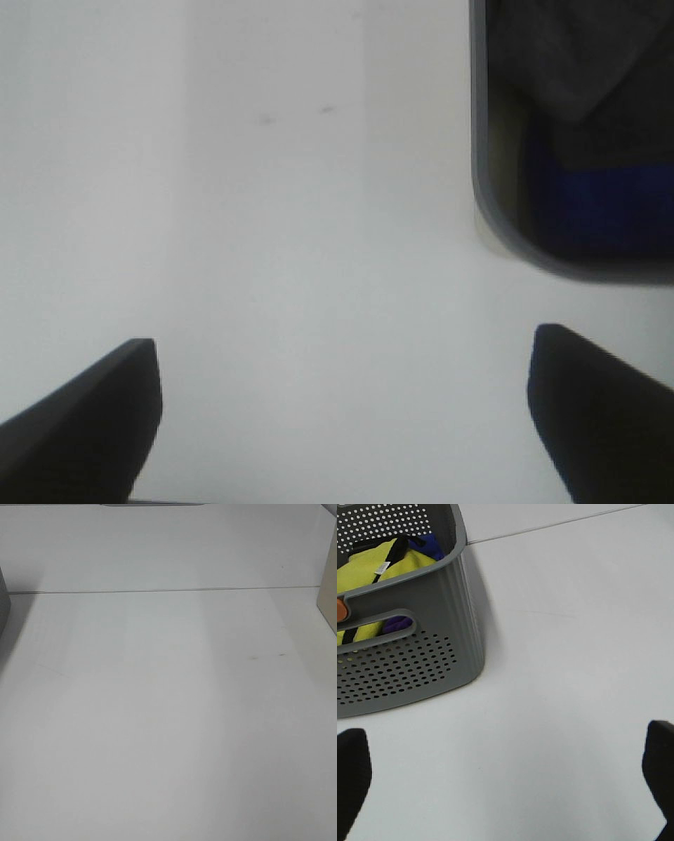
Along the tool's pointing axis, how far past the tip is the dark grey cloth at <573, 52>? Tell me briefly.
Roughly 29.7 centimeters ahead of the tips.
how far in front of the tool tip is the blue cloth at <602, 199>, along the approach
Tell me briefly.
Estimated 26.5 centimeters.
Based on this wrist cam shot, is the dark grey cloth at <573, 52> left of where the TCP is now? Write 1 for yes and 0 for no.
0
